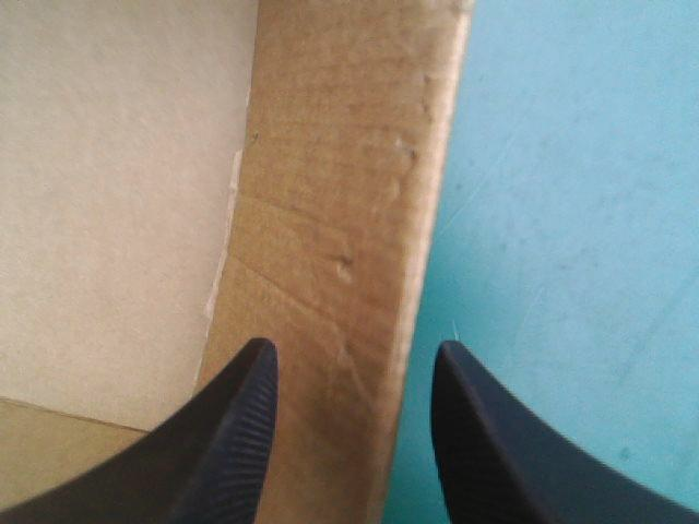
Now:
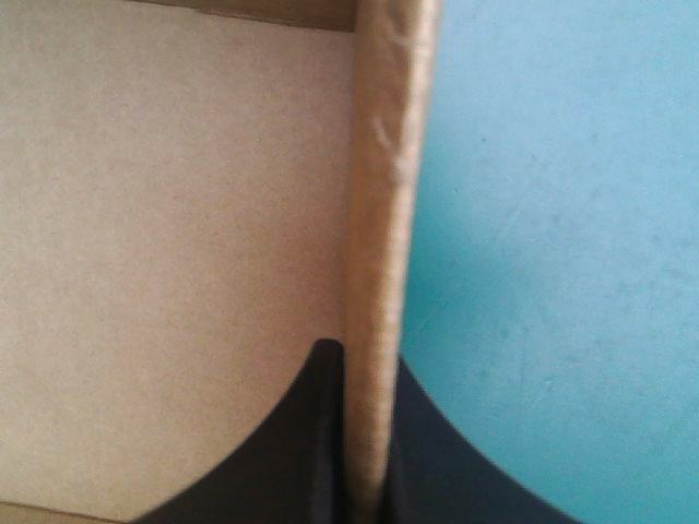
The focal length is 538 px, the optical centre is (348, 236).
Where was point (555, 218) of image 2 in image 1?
[544, 143]
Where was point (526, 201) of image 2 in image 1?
[519, 129]
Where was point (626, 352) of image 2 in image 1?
[608, 257]
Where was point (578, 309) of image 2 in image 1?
[566, 221]
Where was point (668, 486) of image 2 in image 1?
[653, 379]
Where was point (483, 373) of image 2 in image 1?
[486, 280]
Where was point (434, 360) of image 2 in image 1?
[443, 270]
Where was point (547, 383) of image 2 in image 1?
[542, 288]
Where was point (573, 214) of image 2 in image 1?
[559, 139]
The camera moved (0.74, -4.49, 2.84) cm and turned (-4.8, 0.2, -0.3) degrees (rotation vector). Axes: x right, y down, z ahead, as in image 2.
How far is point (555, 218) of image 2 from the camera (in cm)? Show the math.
Match in image 1: (544, 143)
Lens distortion: small
Corrected for the turn = (544, 143) rotated by (4.8, -0.2, 0.3) degrees = (546, 97)
Shift in y = 97 − 218 = -121 px
Pixels from centre = 97 − 236 = -139 px
Depth = (focal length × move down − pixels from centre × move ahead) / shift = (538 × (-4.49) − (-139) × 2.84) / (-121) = (-2415.62 − (-394.76)) / (-121) = -2020.86 / (-121) = 16.7 cm
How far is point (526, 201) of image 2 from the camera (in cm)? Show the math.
Match in image 1: (519, 129)
Lens distortion: small
Corrected for the turn = (519, 129) rotated by (4.8, -0.2, 0.3) degrees = (521, 82)
Shift in y = 82 − 201 = -119 px
Pixels from centre = 82 − 236 = -154 px
Depth = (focal length × move down − pixels from centre × move ahead) / shift = (538 × (-4.49) − (-154) × 2.84) / (-119) = (-2415.62 − (-437.36)) / (-119) = -1978.26 / (-119) = 16.6 cm
